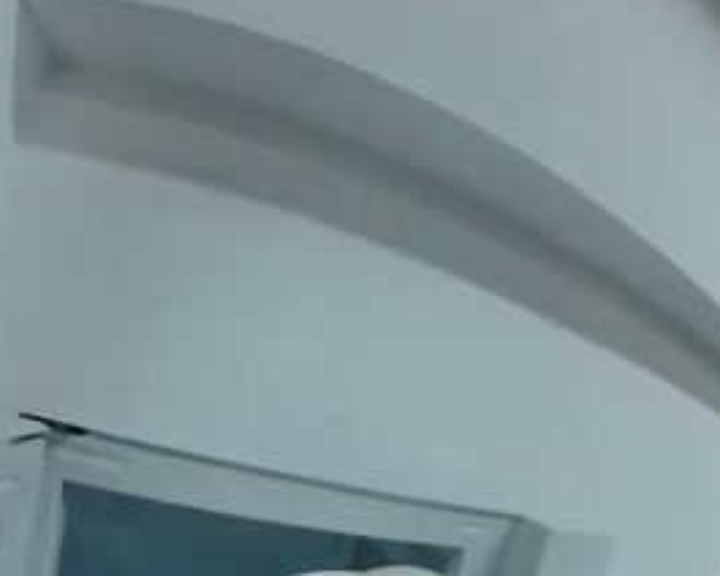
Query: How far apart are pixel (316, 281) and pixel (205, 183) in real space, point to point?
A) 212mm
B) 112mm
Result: A
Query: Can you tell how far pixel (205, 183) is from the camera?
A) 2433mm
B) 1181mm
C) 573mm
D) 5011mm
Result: C
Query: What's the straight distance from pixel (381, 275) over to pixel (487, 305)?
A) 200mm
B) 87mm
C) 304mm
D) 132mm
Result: A
